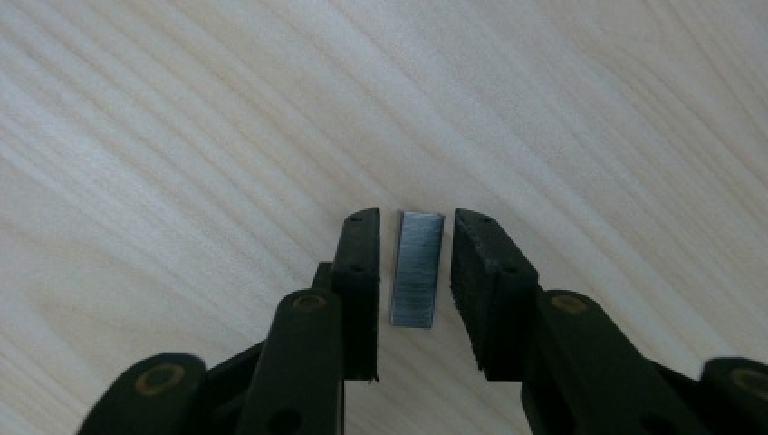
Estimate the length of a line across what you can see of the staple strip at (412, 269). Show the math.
True span ~ 1.1 cm
Edges: (394, 267), (438, 272)
Span in pixels = sqrt((438 - 394)**2 + (272 - 267)**2) = 44 px
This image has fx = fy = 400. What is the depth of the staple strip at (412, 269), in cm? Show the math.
Distance = focal length * true span / span in pixels = 400 * 1.1 / 44 = 10.0 cm
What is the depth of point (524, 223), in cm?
12.6
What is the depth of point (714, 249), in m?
0.130
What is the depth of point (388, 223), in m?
0.124
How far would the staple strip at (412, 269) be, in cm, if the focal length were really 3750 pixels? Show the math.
Distance = focal length * true span / span in pixels = 3750 * 1.1 / 44 = 93.8 cm
